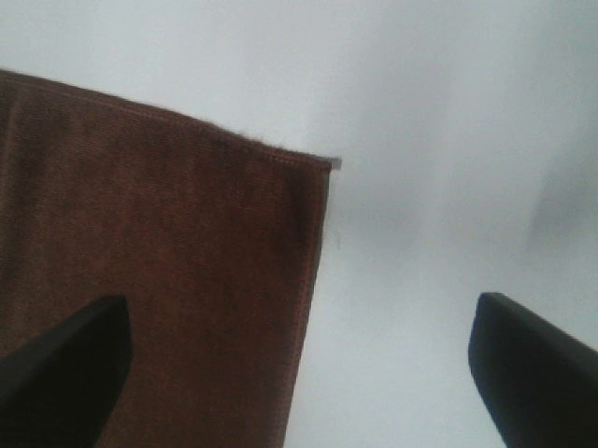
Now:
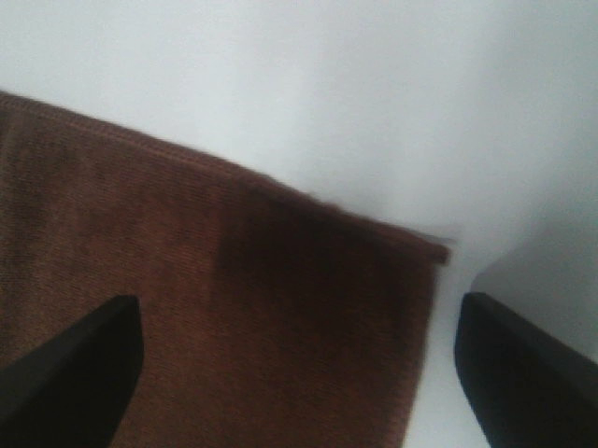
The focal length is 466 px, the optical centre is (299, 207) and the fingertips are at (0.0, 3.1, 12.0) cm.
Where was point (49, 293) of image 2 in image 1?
[47, 229]
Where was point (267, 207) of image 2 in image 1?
[211, 145]
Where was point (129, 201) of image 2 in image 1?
[109, 149]
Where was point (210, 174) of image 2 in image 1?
[169, 124]
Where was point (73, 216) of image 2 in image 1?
[66, 165]
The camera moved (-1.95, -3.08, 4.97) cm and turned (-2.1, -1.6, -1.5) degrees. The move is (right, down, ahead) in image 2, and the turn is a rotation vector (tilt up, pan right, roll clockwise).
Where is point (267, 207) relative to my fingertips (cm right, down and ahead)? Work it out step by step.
Match in image 1: (211, 145)
Lens distortion: small
Corrected for the turn = (211, 145) rotated by (2.1, 1.6, 1.5) degrees = (226, 126)
Disparity in y = 126 − 207 = -81 px
Pixels from centre = 126 − 207 = -81 px
Depth = (focal length × move down − pixels from centre × move ahead) / disparity = (466 × (-3.08) − (-81) × 4.97) / (-81) = (-1435.28 − (-402.57)) / (-81) = -1032.71 / (-81) = 12.7 cm
Right of the camera = (x − centre x) × depth / focal length = (267 − 299) × 12.7 / 466 = -0.9 cm
Down from the camera = (y − centre y) × depth / focal length = (207 − 207) × 12.7 / 466 = 0.0 cm
Offset = (right, down, depth) − fingertips = (-0.9, 0.0, 12.7) − (0.0, 3.1, 12.0) = (-0.9, -3.1, 0.7) cm
Between the fingers? no
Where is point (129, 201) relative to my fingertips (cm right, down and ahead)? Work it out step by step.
Match in image 1: (109, 149)
Lens distortion: small
Corrected for the turn = (109, 149) rotated by (2.1, 1.6, 1.5) degrees = (125, 128)
Disparity in y = 128 − 201 = -73 px
Pixels from centre = 128 − 207 = -79 px
Depth = (focal length × move down − pixels from centre × move ahead) / disparity = (466 × (-3.08) − (-79) × 4.97) / (-73) = (-1435.28 − (-392.63)) / (-73) = -1042.65 / (-73) = 14.3 cm
Right of the camera = (x − centre x) × depth / focal length = (129 − 299) × 14.3 / 466 = -5.2 cm
Down from the camera = (y − centre y) × depth / focal length = (201 − 207) × 14.3 / 466 = -0.2 cm
Offset = (right, down, depth) − fingertips = (-5.2, -0.2, 14.3) − (0.0, 3.1, 12.0) = (-5.2, -3.3, 2.3) cm
Between the fingers? no
